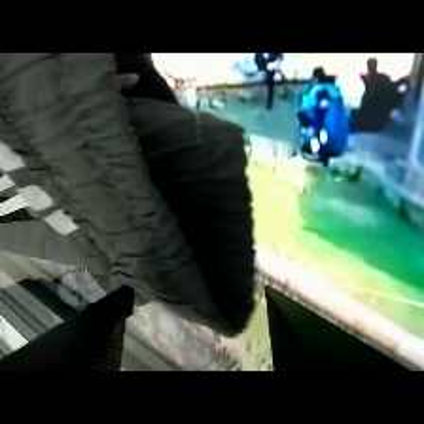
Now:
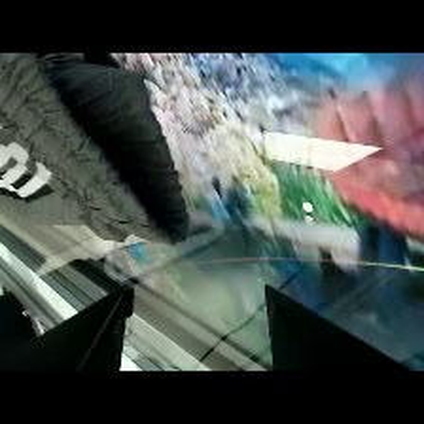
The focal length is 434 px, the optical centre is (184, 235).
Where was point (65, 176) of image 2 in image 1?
[99, 236]
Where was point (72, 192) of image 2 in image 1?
[99, 251]
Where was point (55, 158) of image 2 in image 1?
[99, 218]
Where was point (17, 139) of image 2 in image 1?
[46, 184]
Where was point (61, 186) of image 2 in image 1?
[84, 242]
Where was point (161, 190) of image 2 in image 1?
[233, 272]
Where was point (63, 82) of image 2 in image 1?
[133, 129]
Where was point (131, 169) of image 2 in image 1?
[202, 244]
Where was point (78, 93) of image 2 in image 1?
[150, 145]
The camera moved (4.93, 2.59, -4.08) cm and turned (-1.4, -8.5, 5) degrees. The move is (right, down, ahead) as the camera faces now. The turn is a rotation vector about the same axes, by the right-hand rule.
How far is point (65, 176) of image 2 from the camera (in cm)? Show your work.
Same point in image 1: (99, 236)
Lens distortion: small
Corrected for the turn = (99, 236) rotated by (1.4, 8.5, -5) degrees = (164, 230)
Parallax in x = 164 - 65 = 99 px
Pixels from centre = 164 - 184 = -20 px
Depth = (focal length * move right - pixels from centre * move ahead) / parallax = (434 * 4.93 - (-20) * (-4.08)) / 99 = (2139.62 - 81.6) / 99 = 2058.02 / 99 = 20.8 cm
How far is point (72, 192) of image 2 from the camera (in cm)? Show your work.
Same point in image 1: (99, 251)
Lens distortion: small
Corrected for the turn = (99, 251) rotated by (1.4, 8.5, -5) degrees = (166, 245)
Parallax in x = 166 - 72 = 94 px
Pixels from centre = 166 - 184 = -18 px
Depth = (focal length * move right - pixels from centre * move ahead) / parallax = (434 * 4.93 - (-18) * (-4.08)) / 94 = (2139.62 - 73.44) / 94 = 2066.18 / 94 = 22.0 cm
